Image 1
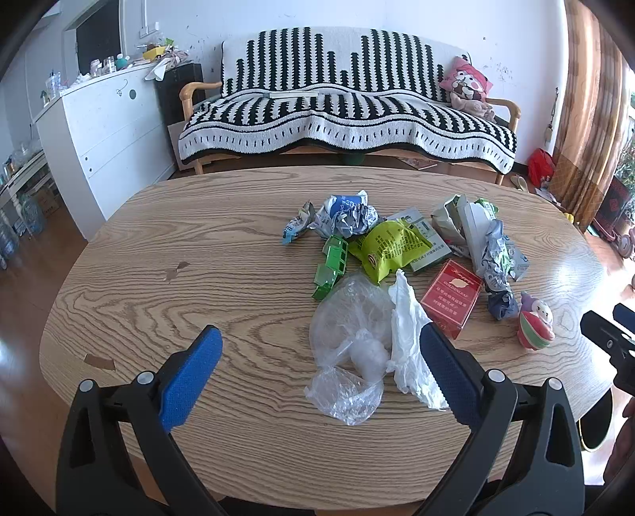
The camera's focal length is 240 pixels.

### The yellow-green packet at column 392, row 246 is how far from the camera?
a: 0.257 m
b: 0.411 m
a

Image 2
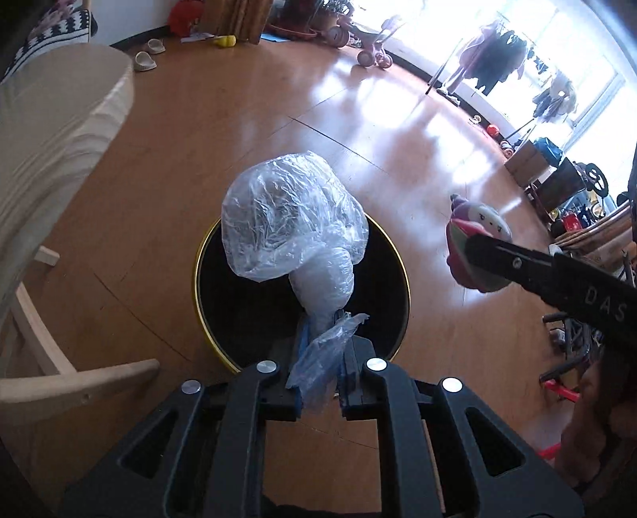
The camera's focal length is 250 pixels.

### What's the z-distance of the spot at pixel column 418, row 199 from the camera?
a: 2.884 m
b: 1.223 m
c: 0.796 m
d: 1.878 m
c

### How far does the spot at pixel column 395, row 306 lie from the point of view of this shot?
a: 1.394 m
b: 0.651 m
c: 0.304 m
c

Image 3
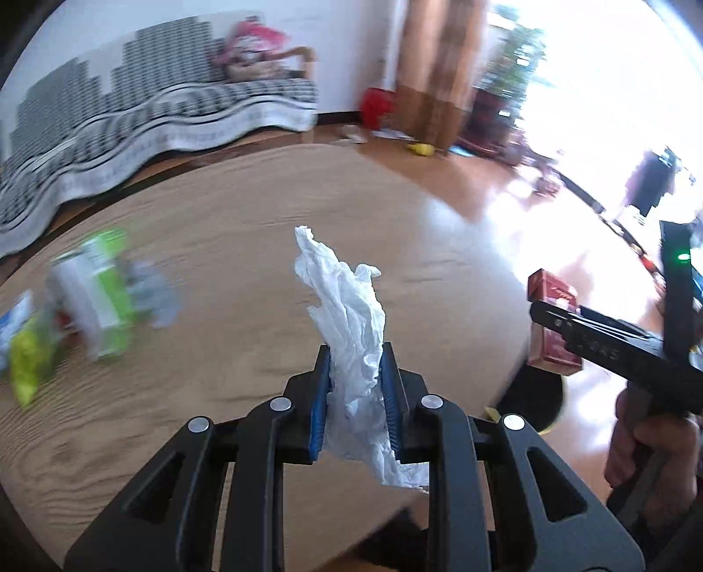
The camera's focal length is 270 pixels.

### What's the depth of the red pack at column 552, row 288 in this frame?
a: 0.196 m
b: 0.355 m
a

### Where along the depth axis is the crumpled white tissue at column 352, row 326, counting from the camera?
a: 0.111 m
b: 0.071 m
a

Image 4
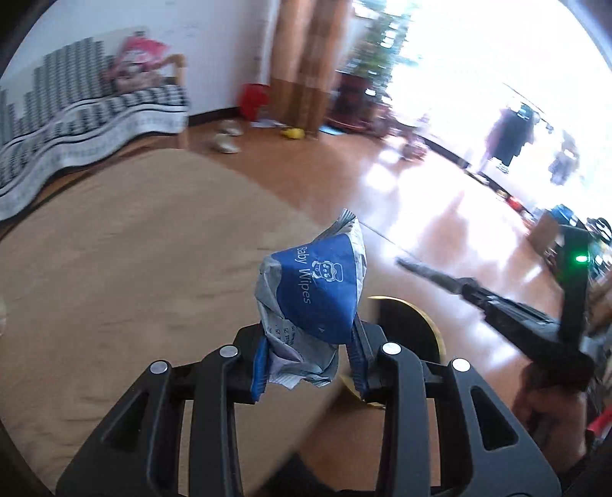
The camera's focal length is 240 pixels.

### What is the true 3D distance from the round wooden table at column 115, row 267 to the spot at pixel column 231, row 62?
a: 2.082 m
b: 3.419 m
a

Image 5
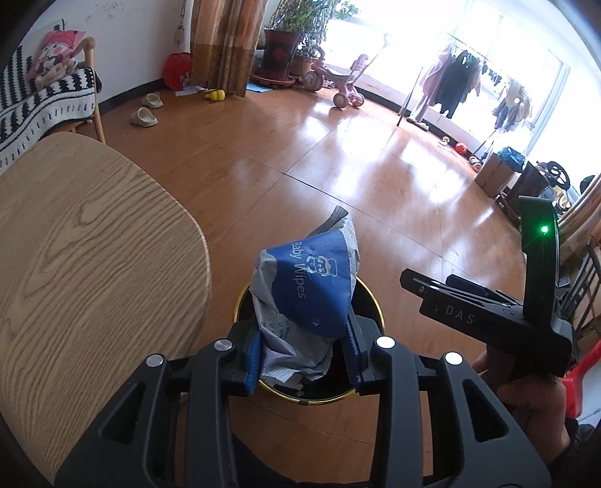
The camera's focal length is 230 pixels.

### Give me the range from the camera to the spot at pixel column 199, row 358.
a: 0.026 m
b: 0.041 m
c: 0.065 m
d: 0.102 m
c

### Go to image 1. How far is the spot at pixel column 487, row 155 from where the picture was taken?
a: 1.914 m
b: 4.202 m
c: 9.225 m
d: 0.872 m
d

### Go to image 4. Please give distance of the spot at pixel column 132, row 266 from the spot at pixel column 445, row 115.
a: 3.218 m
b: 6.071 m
a

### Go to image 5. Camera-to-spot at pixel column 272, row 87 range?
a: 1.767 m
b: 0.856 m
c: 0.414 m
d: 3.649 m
a

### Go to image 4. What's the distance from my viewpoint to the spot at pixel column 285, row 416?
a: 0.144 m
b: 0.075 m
a

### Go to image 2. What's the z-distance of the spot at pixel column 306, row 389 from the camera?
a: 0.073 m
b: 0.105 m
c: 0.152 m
a

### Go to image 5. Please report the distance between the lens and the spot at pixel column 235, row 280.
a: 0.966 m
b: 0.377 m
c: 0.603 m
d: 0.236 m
c

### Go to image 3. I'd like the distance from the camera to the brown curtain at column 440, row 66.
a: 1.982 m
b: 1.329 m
b

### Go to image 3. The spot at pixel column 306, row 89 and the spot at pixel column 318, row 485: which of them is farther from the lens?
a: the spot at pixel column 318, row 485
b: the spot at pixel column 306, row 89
b

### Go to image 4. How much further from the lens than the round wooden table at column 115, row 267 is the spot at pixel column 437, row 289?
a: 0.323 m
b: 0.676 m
b

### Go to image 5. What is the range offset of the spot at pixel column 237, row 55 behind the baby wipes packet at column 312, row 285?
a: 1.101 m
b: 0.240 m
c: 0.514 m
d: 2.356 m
a

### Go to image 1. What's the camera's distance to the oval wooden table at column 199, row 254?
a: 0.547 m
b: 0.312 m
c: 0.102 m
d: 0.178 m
b

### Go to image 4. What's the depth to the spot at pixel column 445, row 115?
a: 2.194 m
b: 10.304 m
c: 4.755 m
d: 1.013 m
a

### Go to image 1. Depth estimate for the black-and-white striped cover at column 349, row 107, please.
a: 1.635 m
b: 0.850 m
b

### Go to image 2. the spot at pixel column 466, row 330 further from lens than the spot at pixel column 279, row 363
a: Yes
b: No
a

